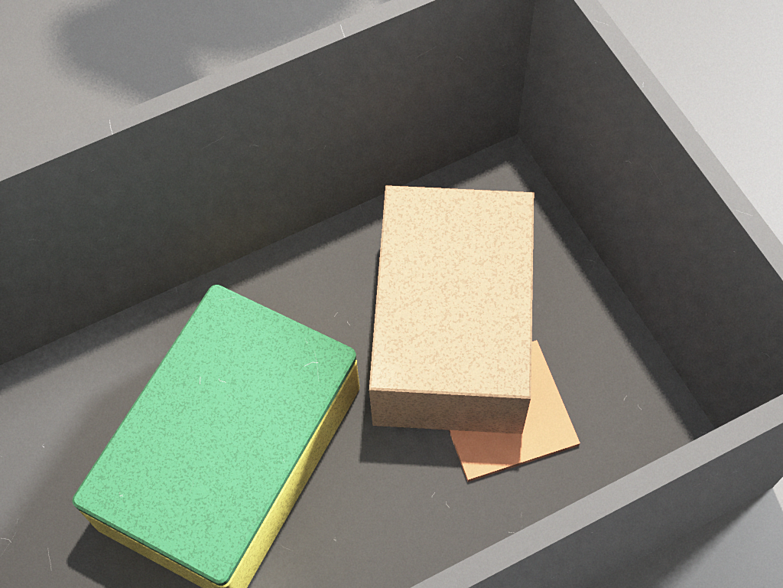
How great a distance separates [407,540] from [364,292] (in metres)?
0.110

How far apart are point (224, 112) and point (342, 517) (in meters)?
0.164

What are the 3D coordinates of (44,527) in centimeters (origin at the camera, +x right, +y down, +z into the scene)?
(-13.7, 9.2, 46.2)

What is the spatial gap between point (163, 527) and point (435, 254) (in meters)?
0.147

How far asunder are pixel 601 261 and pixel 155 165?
0.198 metres

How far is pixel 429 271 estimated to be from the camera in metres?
0.459

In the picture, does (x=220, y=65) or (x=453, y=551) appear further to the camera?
(x=220, y=65)

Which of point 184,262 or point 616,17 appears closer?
point 184,262

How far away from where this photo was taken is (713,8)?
57.3cm

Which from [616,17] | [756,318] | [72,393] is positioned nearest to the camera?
[756,318]

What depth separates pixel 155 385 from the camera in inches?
17.61

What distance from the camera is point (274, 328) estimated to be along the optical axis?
1.500ft

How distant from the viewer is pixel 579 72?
1.467ft

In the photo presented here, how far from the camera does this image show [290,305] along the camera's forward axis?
0.503 metres

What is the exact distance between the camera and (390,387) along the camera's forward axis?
1.436 feet

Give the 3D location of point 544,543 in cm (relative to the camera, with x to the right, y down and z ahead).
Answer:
(4.4, 7.2, 33.7)

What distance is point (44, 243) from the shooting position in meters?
0.437
